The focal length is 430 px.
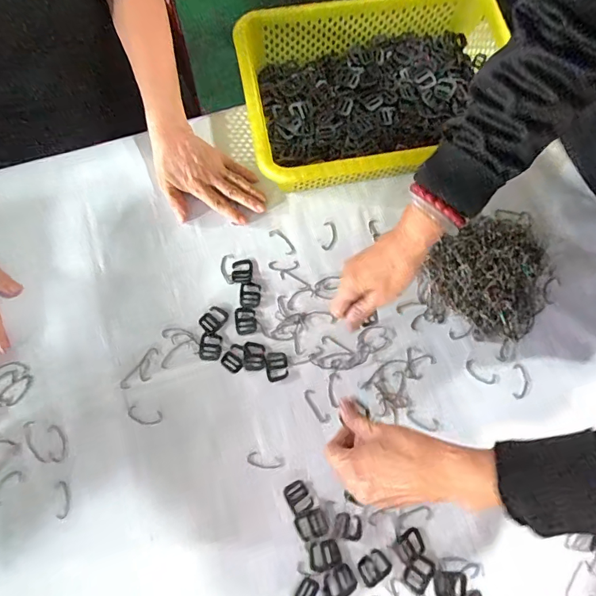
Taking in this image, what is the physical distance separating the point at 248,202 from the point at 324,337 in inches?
7.82

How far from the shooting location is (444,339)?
53.7 centimetres

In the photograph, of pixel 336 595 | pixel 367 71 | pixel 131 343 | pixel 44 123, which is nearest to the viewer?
pixel 336 595

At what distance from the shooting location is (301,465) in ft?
1.62

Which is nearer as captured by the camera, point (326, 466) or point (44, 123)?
point (326, 466)

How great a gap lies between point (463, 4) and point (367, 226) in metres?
0.35

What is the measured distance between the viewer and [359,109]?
22.44 inches

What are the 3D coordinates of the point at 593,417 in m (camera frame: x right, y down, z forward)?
(0.337, 0.134, 0.520)

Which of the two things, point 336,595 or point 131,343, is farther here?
point 131,343

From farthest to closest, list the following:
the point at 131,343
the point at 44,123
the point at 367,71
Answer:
the point at 44,123
the point at 367,71
the point at 131,343

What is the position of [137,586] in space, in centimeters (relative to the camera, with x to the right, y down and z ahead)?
(-16.3, 29.0, 46.1)

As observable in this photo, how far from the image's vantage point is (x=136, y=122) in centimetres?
73.5

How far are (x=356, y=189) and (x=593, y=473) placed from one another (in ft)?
1.30

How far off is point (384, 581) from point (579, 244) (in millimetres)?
467

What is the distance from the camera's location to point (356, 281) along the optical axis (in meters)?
0.43

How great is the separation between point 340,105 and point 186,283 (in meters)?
0.32

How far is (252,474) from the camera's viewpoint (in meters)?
0.49

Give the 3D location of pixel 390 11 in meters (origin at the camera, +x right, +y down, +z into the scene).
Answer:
(0.131, -0.406, 0.580)

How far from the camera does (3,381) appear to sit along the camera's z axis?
0.50m

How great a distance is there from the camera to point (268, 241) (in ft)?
1.82

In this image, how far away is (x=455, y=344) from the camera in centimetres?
53.6

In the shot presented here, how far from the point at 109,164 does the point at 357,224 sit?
1.140ft

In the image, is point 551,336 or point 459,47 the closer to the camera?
point 551,336
